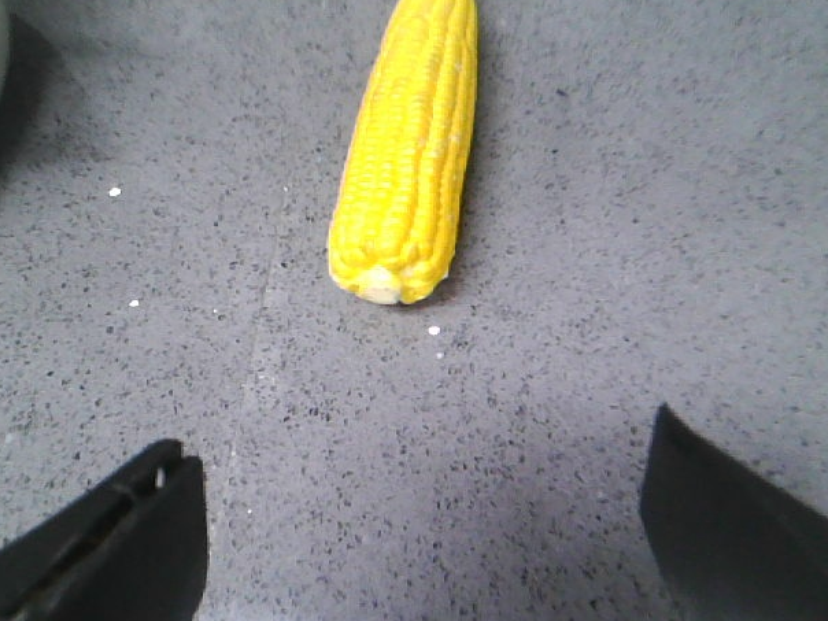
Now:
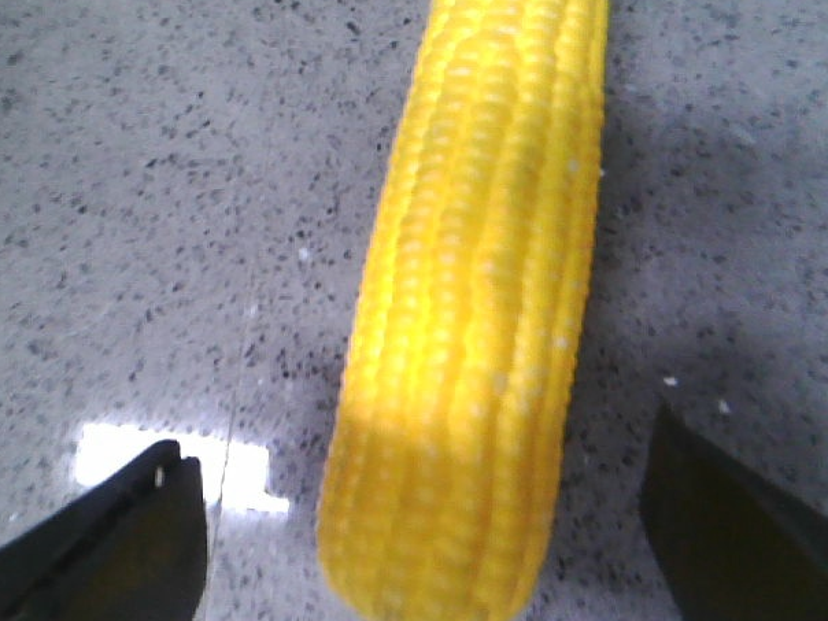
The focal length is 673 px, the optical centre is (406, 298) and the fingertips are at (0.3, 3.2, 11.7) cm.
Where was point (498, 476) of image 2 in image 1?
[421, 181]
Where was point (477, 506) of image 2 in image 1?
[411, 192]
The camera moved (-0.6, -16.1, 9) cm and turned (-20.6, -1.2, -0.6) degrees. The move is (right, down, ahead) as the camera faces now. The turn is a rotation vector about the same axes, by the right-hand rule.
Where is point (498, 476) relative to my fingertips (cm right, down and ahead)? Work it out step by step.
In image 1: (421, 181)
Lens distortion: small
With the camera's turn undone = (421, 181) rotated by (20.6, 1.2, 0.6) degrees = (441, -98)
Disparity in y = -98 - 476 = -574 px
Pixels from centre = -98 - 298 = -396 px
Depth = (focal length * move down - pixels from centre * move ahead) / disparity = (673 * (-16.1) - (-396) * 9) / (-574) = (-10835.3 - (-3564)) / (-574) = -7271.3 / (-574) = 12.7 cm
Right of the camera = (x - centre x) * depth / focal length = (498 - 406) * 12.7 / 673 = 1.7 cm
Down from the camera = (y - centre y) * depth / focal length = (476 - 298) * 12.7 / 673 = 3.4 cm
Offset = (right, down, depth) - fingertips = (1.7, 3.4, 12.7) - (0.3, 3.2, 11.7) = (1.4, 0.2, 1.0) cm
Is that point where the fingertips would close? maybe
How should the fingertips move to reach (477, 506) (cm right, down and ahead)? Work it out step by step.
In image 1: (411, 192)
Lens distortion: small
With the camera's turn undone = (411, 192) rotated by (20.6, 1.2, 0.6) degrees = (430, -84)
Disparity in y = -84 - 506 = -590 px
Pixels from centre = -84 - 298 = -382 px
Depth = (focal length * move down - pixels from centre * move ahead) / disparity = (673 * (-16.1) - (-382) * 9) / (-590) = (-10835.3 - (-3438)) / (-590) = -7397.3 / (-590) = 12.5 cm
Right of the camera = (x - centre x) * depth / focal length = (477 - 406) * 12.5 / 673 = 1.3 cm
Down from the camera = (y - centre y) * depth / focal length = (506 - 298) * 12.5 / 673 = 3.9 cm
Offset = (right, down, depth) - fingertips = (1.3, 3.9, 12.5) - (0.3, 3.2, 11.7) = (1.0, 0.7, 0.8) cm
Is that point where the fingertips would close? maybe
